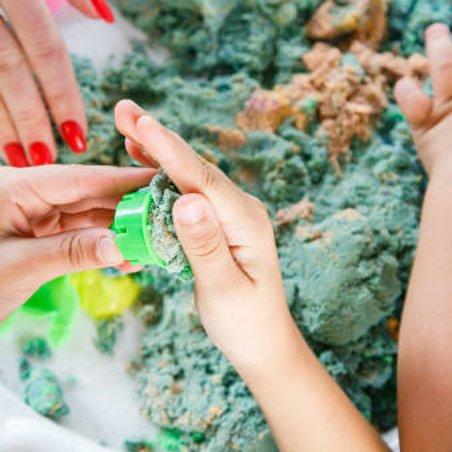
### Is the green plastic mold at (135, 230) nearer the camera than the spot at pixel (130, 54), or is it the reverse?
The green plastic mold at (135, 230)

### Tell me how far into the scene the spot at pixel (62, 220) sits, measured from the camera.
Roughly 48.0 centimeters

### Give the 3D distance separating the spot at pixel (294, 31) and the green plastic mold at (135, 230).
Roughly 23.5 centimeters

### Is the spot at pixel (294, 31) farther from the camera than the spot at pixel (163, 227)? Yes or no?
Yes

